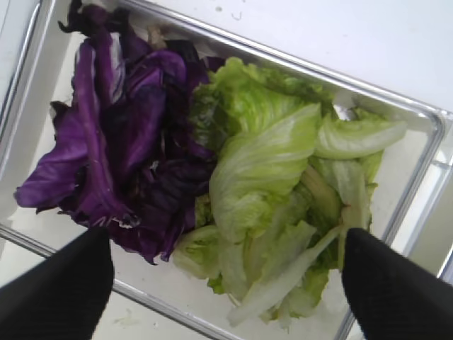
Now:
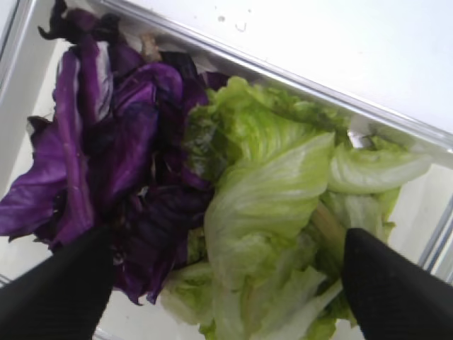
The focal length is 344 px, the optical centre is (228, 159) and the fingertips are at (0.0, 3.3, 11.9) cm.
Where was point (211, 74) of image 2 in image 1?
[211, 58]
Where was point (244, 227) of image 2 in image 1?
[243, 188]
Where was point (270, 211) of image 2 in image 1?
[265, 172]
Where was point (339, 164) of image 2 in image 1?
[326, 133]
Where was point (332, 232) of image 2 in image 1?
[321, 192]
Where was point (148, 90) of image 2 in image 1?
[156, 74]
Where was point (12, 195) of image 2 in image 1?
[38, 172]
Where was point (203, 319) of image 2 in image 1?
[211, 273]
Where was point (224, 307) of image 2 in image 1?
[228, 258]
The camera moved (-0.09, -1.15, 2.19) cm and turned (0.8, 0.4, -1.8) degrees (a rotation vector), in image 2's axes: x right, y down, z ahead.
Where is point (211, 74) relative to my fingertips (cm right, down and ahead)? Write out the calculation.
In image 1: (211, 58)
Lens distortion: small
Corrected for the turn = (211, 58) rotated by (-0.8, -0.4, 1.8) degrees = (212, 63)
Parallax in y = 63 − 74 = -11 px
Pixels from centre = 63 − 159 = -96 px
Depth = (focal length × move down − pixels from centre × move ahead) ÷ parallax = (344 × (-1.15) − (-96) × 2.19) ÷ (-11) = (-395.6 − (-210.24)) ÷ (-11) = -185.36 ÷ (-11) = 16.9 cm
Right of the camera = (x − centre x) × depth ÷ focal length = (211 − 228) × 16.9 ÷ 344 = -0.8 cm
Down from the camera = (y − centre y) × depth ÷ focal length = (74 − 159) × 16.9 ÷ 344 = -4.2 cm
From the fingertips = (right, down, depth) − fingertips = (-0.8, -4.2, 16.9) − (0.0, 3.3, 11.9) = (-0.8, -7.5, 5.0) cm
Between the fingers? no
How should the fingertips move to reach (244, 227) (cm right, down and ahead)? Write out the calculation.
In image 1: (243, 188)
Lens distortion: small
Corrected for the turn = (243, 188) rotated by (-0.8, -0.4, 1.8) degrees = (240, 193)
Parallax in y = 193 − 227 = -34 px
Pixels from centre = 193 − 159 = 34 px
Depth = (focal length × move down − pixels from centre × move ahead) ÷ parallax = (344 × (-1.15) − 34 × 2.19) ÷ (-34) = (-395.6 − 74.46) ÷ (-34) = -470.06 ÷ (-34) = 13.8 cm
Right of the camera = (x − centre x) × depth ÷ focal length = (244 − 228) × 13.8 ÷ 344 = 0.6 cm
Down from the camera = (y − centre y) × depth ÷ focal length = (227 − 159) × 13.8 ÷ 344 = 2.7 cm
From the fingertips = (right, down, depth) − fingertips = (0.6, 2.7, 13.8) − (0.0, 3.3, 11.9) = (0.6, -0.6, 1.9) cm
Between the fingers? no
